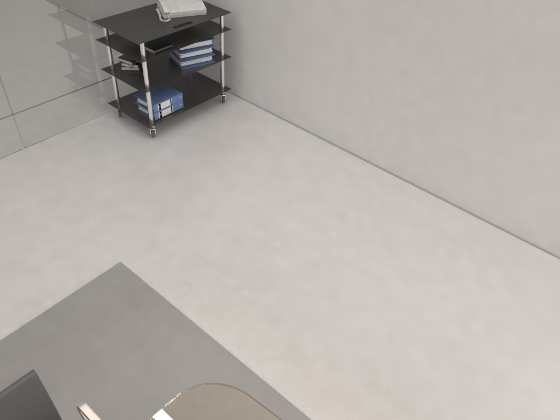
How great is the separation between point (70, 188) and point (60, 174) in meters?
0.20

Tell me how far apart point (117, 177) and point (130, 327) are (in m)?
1.41

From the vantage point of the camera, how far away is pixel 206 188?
3.73 metres

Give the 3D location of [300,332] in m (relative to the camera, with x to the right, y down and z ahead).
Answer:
(0.12, 0.71, 2.83)

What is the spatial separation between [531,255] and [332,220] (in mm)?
1423

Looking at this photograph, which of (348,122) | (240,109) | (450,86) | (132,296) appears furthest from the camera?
(240,109)

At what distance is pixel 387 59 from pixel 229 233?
1710mm

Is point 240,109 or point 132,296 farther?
point 240,109

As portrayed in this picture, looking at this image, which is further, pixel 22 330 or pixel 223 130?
pixel 223 130

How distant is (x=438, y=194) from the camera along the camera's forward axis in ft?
12.6

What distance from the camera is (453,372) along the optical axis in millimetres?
2703

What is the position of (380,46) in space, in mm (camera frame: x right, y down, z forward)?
(730, -1192, 3528)

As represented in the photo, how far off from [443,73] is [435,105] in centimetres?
25

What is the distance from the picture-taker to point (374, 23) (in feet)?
11.4

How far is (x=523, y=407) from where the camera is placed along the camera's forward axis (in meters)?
2.58

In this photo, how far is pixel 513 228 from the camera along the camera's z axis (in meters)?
3.56

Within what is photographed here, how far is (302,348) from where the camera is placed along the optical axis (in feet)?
9.02

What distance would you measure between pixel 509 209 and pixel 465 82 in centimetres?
98

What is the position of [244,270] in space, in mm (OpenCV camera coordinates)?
(-232, 395, 3143)

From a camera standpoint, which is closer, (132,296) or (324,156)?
(132,296)

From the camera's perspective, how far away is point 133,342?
8.86ft

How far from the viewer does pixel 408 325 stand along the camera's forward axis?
292 centimetres

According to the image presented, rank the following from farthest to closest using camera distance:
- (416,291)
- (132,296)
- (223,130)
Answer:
(223,130), (416,291), (132,296)
